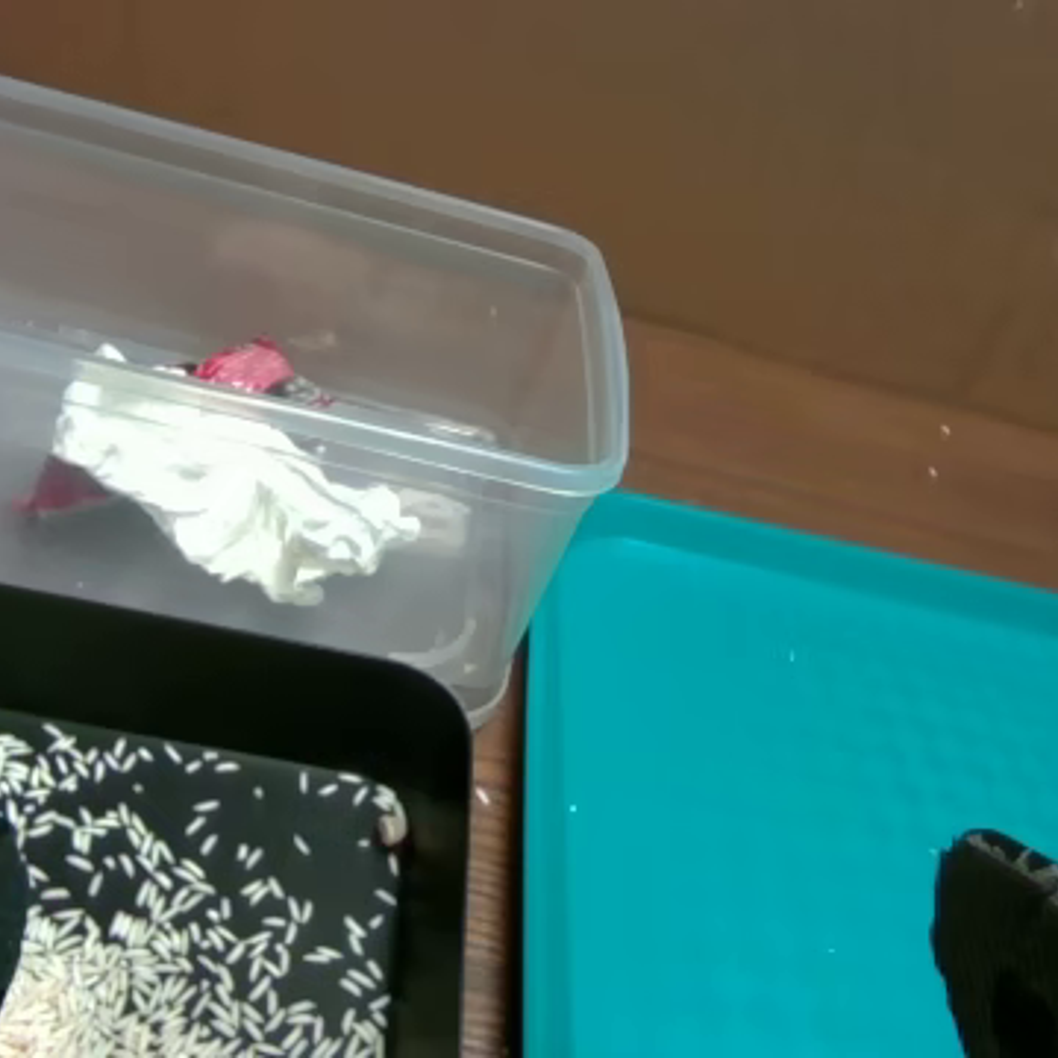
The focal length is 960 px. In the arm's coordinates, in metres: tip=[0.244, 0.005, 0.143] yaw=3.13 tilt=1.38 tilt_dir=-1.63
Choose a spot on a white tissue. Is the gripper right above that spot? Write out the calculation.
White tissue: pixel (277, 527)
Going straight down, the gripper lands: below the picture
Error right in the picture ≈ -0.036 m
Error up in the picture ≈ 0.161 m
Picture right, in the arm's axes = (cos(yaw), sin(yaw)) = (cos(3.13), sin(3.13)) = (-1.000, 0.012)
Picture up, in the arm's axes = (-sin(yaw), cos(yaw)) = (-0.012, -1.000)
Move = error right * picture right + error up * picture up = -0.036 * (-1.000, 0.012) + 0.161 * (-0.012, -1.000) = (0.034, -0.161) m
Target = tip + move = (0.244, 0.005) + (0.034, -0.161) = (0.278, -0.156) m
Distance to move = sqrt(0.034^2 + (-0.161)^2) = 0.165 m
Lined up (within 0.02 m)? 0.165 >= 0.02, so no
